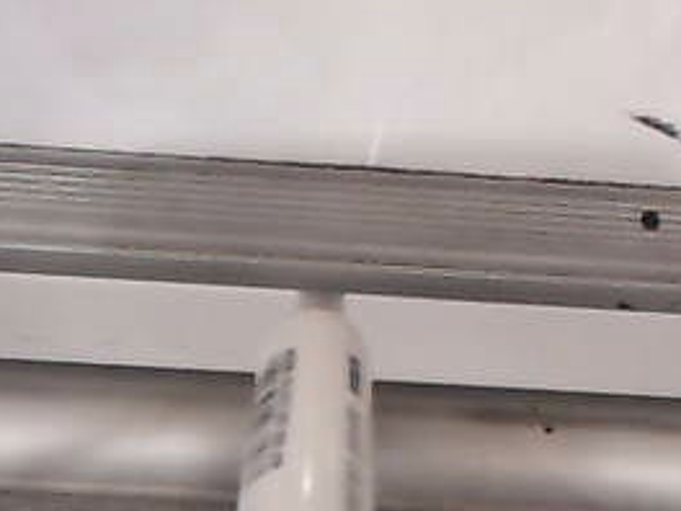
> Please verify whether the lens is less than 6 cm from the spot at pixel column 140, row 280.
no
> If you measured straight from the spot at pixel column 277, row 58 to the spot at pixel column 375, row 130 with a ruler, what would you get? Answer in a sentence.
As the crow flies, the spot at pixel column 277, row 58 to the spot at pixel column 375, row 130 is 1.5 cm.
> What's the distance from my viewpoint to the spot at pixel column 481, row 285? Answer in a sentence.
The spot at pixel column 481, row 285 is at a depth of 15.3 cm.
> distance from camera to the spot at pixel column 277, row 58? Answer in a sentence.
The spot at pixel column 277, row 58 is at a depth of 14.2 cm.
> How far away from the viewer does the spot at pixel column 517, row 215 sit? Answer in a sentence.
The estimated depth of the spot at pixel column 517, row 215 from the camera is 15.0 cm.
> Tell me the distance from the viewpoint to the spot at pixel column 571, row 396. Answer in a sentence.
The estimated depth of the spot at pixel column 571, row 396 from the camera is 16.0 cm.
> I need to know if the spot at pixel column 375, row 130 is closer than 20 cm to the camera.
yes
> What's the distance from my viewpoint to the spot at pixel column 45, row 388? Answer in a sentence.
The camera sees the spot at pixel column 45, row 388 at a depth of 16.3 cm.
